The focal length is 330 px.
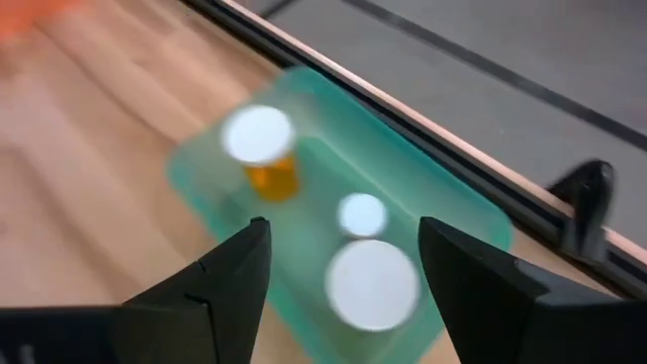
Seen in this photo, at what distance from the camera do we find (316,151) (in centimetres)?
28.4

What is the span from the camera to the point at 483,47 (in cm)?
148.5

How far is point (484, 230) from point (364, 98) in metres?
0.16

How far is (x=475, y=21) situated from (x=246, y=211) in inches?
67.80

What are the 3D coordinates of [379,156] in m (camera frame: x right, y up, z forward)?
(0.043, 0.017, 0.245)

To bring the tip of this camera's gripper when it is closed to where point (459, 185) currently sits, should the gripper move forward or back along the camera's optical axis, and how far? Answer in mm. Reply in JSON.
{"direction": "forward", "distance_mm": 83}

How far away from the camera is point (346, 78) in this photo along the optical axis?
30.2cm

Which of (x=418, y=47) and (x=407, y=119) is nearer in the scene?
(x=407, y=119)

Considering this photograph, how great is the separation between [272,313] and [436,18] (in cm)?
172.9

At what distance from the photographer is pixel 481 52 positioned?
1.47 metres

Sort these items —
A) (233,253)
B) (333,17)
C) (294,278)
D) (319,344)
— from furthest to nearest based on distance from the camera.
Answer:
1. (333,17)
2. (294,278)
3. (319,344)
4. (233,253)

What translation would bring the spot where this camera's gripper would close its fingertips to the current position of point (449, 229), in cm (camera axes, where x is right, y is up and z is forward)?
(2.6, 0.4, -1.5)

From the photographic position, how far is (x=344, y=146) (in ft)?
0.91

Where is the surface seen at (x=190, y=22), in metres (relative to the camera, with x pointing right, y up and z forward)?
(-0.151, 0.180, 0.376)

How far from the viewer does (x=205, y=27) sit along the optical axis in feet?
1.21

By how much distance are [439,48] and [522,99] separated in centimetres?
42.8

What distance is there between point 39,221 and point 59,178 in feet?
0.13

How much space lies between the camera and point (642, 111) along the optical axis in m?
1.27

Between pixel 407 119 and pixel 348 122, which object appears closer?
pixel 348 122

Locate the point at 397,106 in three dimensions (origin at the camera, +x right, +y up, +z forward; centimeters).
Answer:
(6.7, 6.3, 28.9)

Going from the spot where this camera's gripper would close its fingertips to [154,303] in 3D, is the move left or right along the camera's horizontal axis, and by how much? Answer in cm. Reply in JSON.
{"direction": "left", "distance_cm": 4.0}

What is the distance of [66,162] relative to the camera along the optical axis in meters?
0.29

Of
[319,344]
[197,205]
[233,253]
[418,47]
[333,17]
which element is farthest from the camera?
[333,17]

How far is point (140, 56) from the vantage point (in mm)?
354

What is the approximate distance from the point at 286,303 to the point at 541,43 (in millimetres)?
1758

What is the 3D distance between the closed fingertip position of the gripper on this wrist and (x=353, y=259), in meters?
0.07

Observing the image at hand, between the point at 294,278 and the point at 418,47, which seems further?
the point at 418,47
